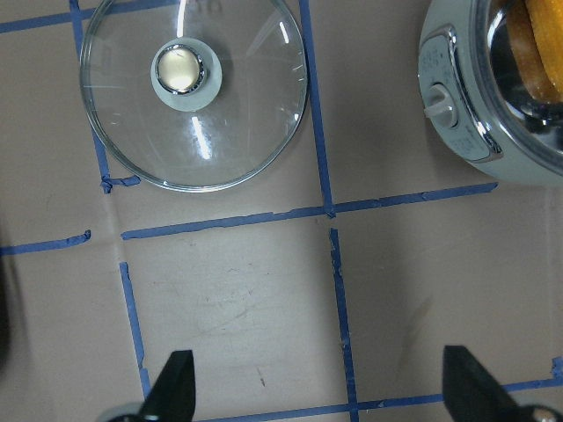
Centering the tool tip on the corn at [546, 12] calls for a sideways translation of 21.0 cm right.
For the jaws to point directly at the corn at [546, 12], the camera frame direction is up.
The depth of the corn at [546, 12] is 34.2 cm.
